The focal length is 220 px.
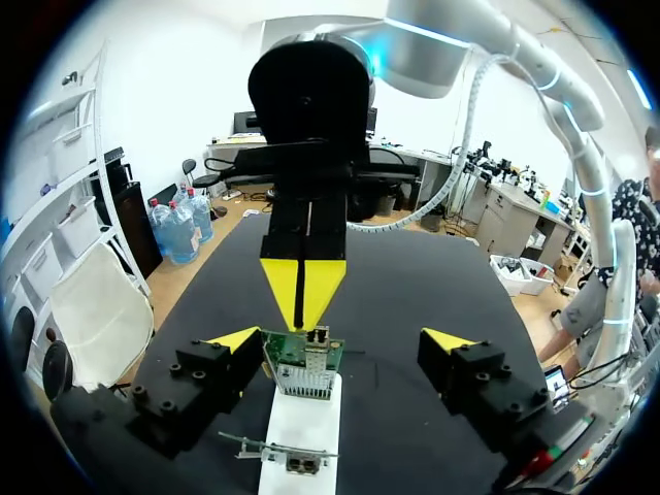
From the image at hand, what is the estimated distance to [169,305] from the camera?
1.098 meters

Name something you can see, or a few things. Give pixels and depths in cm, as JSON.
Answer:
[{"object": "optical module", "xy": [306, 385], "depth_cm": 17.8}]

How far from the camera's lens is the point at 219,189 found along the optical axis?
252.2 centimetres

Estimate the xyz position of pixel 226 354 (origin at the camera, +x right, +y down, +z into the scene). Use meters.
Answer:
(-0.043, 0.039, 0.068)

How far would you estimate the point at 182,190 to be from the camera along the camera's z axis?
160.1 cm

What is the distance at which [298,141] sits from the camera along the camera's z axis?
0.135 metres

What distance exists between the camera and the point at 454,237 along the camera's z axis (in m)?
0.589

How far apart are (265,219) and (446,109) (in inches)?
110.52

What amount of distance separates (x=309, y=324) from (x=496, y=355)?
0.302 ft

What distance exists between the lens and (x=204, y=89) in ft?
5.288

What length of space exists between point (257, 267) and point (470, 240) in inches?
23.65

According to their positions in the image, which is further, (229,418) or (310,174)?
(229,418)

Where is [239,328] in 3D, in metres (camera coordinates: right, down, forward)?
(-0.152, 0.116, 0.290)

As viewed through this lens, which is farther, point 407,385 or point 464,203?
point 464,203

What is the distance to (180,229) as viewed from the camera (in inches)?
51.53

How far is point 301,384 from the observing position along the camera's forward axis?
0.578 feet

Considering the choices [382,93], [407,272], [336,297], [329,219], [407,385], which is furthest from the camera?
[382,93]

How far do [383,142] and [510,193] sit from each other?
1.497 metres
